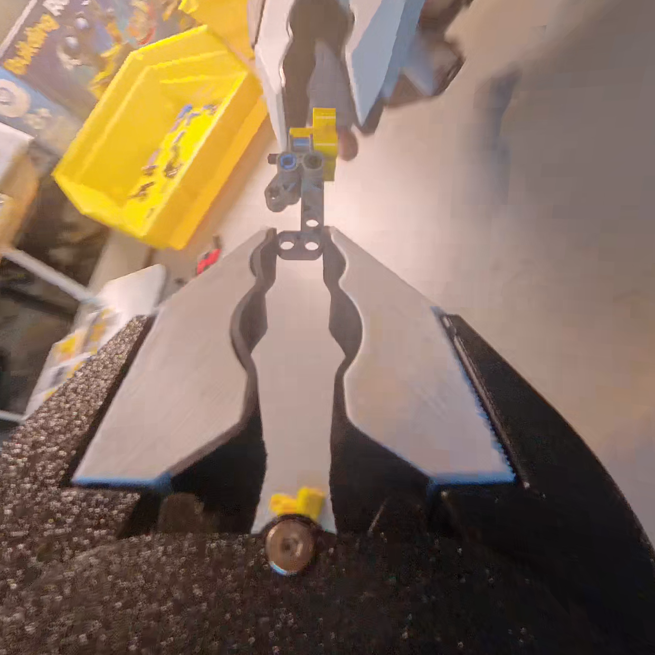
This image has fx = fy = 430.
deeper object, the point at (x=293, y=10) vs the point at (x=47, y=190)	the point at (x=47, y=190)
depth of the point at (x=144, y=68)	55 cm
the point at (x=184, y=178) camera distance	40 cm
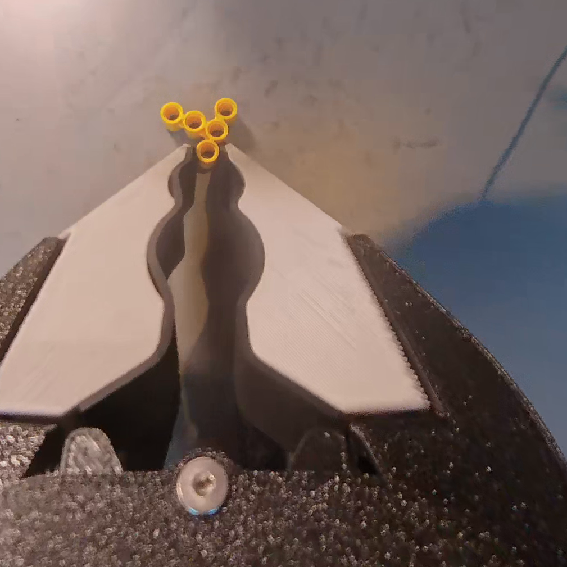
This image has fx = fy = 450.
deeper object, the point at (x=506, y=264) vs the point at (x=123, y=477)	the point at (x=506, y=264)
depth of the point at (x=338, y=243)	10 cm
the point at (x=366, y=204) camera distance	15 cm
